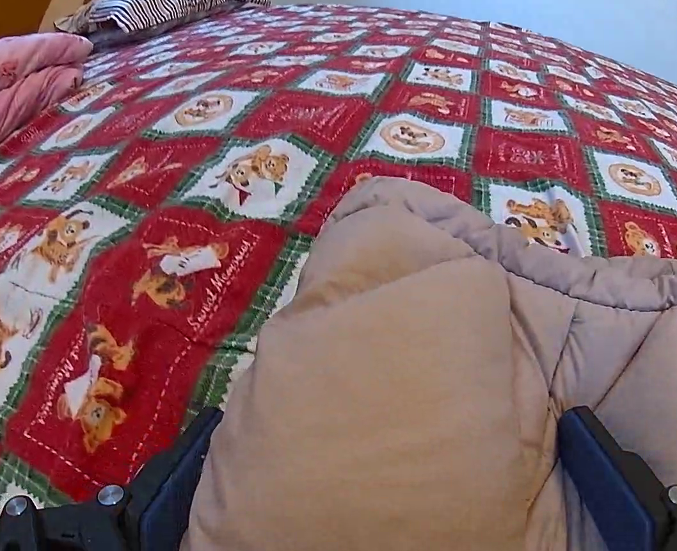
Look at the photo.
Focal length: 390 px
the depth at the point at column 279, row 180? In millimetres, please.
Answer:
246 millimeters
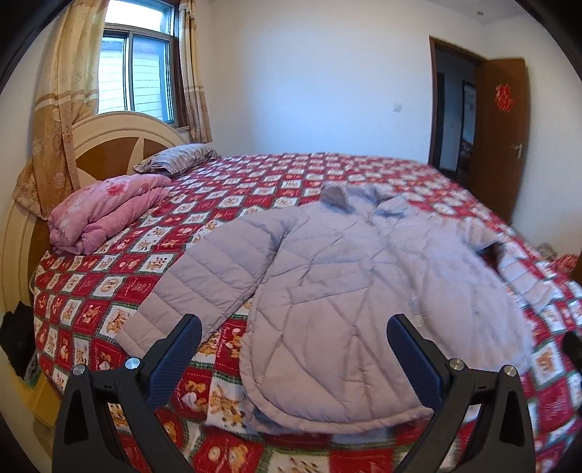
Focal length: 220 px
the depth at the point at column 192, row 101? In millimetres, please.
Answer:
1605 millimeters
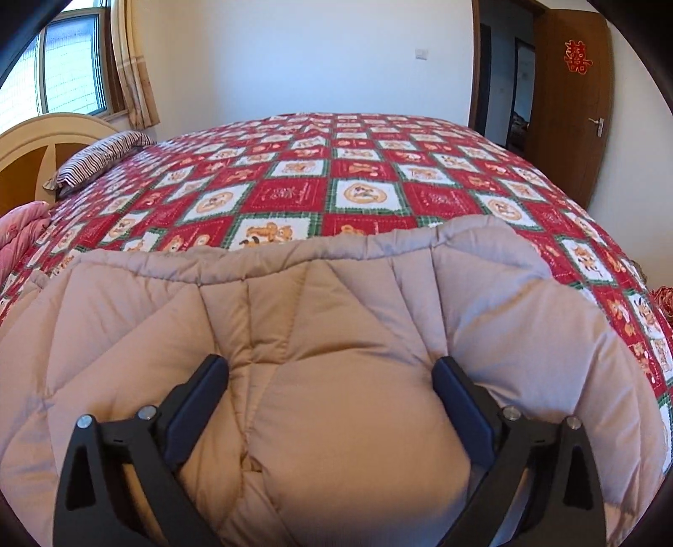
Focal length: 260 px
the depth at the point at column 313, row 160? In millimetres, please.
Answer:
402 millimeters
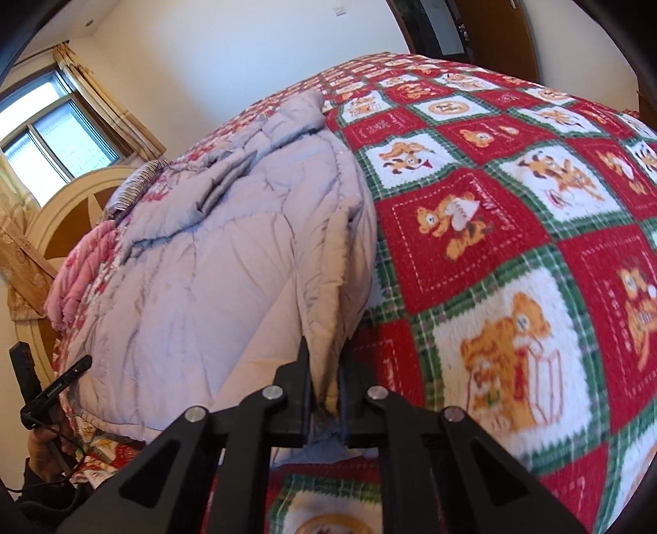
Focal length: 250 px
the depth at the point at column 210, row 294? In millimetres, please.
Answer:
182 millimeters
